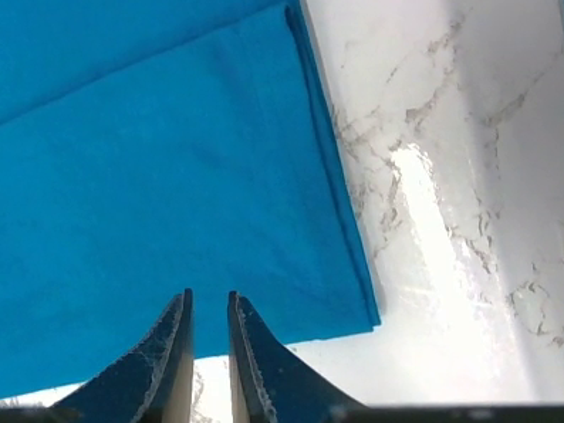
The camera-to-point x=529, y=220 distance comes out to 212 millimeters.
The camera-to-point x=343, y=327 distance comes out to 223 millimeters.
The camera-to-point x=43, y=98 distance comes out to 224 millimeters.
